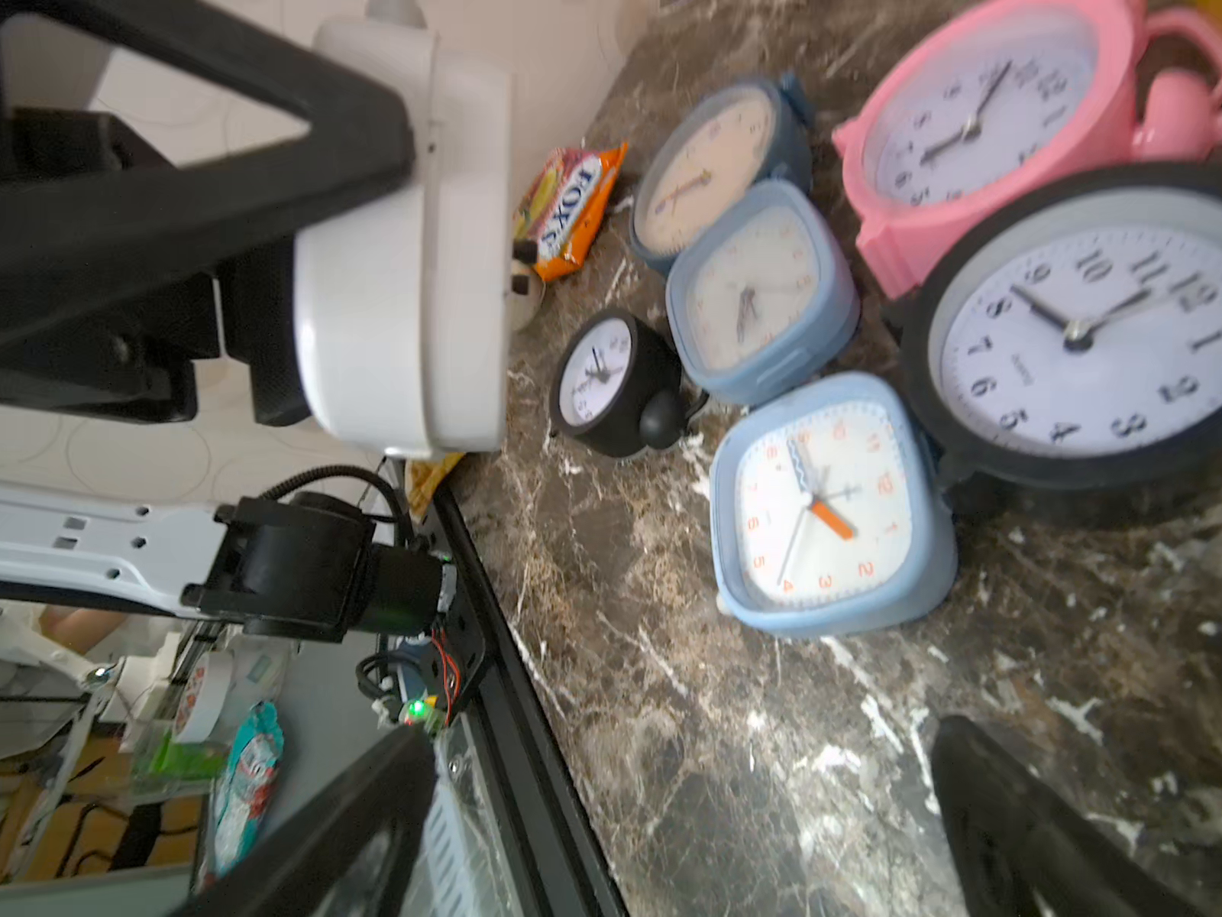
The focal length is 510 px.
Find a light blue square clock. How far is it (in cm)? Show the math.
Pixel: (829, 513)
Edge pixels: (801, 387), (850, 632)
Apparent span = sqrt((850 - 801)**2 + (632 - 387)**2) = 250 px
Actual span ~ 9.3 cm
Depth = focal length * actual span / apparent span = 510 * 9.3 / 250 = 19.0 cm
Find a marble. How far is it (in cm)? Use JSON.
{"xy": [1175, 654], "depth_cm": 14.8}
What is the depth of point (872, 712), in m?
0.195
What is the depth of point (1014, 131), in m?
0.206
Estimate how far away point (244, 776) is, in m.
0.529
